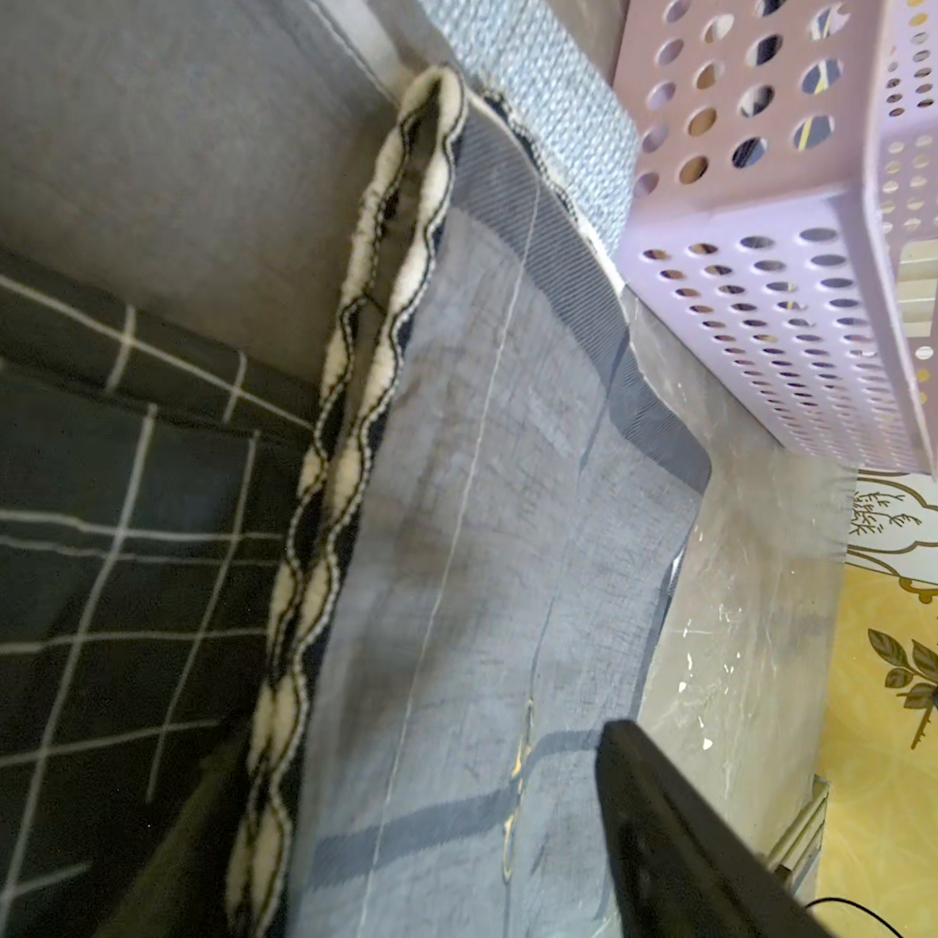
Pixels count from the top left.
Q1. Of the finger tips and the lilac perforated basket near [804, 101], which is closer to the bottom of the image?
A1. The finger tips are nearer the bottom of the image than the lilac perforated basket near [804, 101].

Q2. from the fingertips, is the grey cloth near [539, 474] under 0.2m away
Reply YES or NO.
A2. YES

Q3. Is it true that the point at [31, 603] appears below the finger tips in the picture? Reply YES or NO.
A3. NO.

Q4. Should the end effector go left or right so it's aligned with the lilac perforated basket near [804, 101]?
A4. Confirmed: right.

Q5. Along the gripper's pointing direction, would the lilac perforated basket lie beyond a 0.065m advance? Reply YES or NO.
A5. YES

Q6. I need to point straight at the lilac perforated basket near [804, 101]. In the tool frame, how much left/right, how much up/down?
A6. You'd move 0.097m to the right and 0.101m up.

